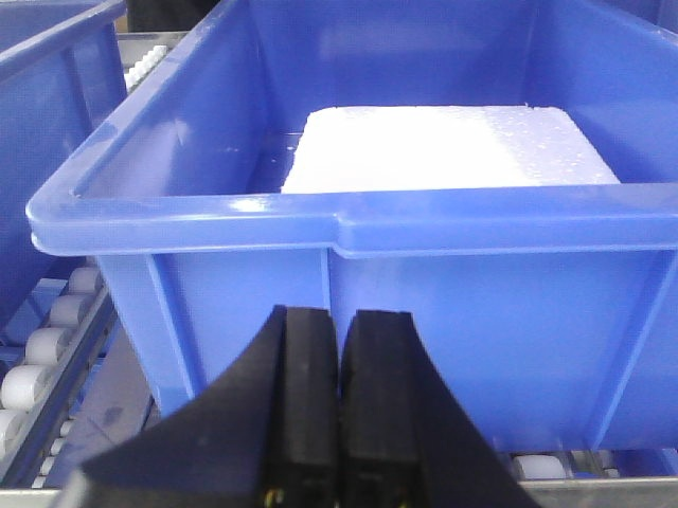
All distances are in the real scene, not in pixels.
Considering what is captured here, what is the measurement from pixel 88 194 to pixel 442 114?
0.35 meters

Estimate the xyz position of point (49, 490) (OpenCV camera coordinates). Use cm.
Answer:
(-14.6, 13.7, 27.6)

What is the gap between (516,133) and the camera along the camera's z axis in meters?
0.45

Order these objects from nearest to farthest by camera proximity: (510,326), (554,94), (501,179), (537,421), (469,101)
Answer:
1. (510,326)
2. (537,421)
3. (501,179)
4. (554,94)
5. (469,101)

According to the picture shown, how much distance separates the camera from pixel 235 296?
0.22m

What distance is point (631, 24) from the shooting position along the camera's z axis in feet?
1.28

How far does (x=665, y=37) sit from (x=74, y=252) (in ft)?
1.28

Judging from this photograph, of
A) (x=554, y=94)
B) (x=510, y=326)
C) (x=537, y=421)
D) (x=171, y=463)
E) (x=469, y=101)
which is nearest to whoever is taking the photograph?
(x=171, y=463)

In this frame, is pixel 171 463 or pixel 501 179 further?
pixel 501 179

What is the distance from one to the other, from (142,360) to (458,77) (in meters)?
0.49

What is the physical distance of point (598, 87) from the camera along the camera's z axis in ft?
1.42

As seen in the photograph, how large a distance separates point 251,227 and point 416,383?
10.7 cm

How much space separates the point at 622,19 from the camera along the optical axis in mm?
406

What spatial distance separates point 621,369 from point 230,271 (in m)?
0.18

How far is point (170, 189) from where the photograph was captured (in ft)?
0.95

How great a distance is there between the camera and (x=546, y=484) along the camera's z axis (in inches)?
10.91

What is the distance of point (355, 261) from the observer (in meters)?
0.20

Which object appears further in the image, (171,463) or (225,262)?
(225,262)

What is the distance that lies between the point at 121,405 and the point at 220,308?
139mm

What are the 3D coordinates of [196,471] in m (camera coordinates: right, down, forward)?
(-0.015, 0.028, 0.061)

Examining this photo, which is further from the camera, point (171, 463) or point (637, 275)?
point (637, 275)

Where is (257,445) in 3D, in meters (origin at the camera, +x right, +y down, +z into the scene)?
(-0.009, 0.028, 0.068)

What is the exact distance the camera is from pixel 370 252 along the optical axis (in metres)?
0.18
